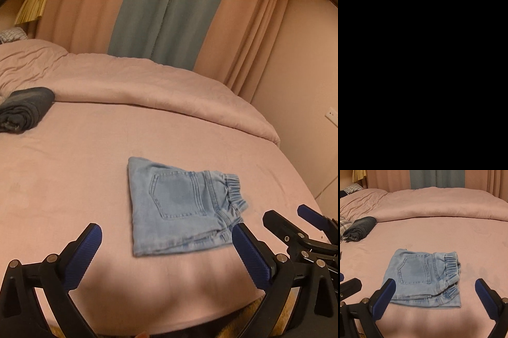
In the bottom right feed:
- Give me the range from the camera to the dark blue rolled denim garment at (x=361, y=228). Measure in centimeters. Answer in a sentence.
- From where the picture was taken, the dark blue rolled denim garment at (x=361, y=228) is about 55.3 cm away.
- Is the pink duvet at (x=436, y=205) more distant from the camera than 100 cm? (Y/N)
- N.
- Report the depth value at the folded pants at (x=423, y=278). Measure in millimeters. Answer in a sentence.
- The folded pants at (x=423, y=278) has a depth from the camera of 286 mm.
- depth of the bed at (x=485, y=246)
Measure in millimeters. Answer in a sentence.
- The bed at (x=485, y=246) sits 368 mm from the camera.
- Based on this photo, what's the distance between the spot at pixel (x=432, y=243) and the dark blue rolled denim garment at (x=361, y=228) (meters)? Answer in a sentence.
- The 3D distance between the spot at pixel (x=432, y=243) and the dark blue rolled denim garment at (x=361, y=228) comes to 0.492 m.
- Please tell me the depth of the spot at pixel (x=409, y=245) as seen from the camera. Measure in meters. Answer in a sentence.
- The spot at pixel (x=409, y=245) sits 0.441 m from the camera.
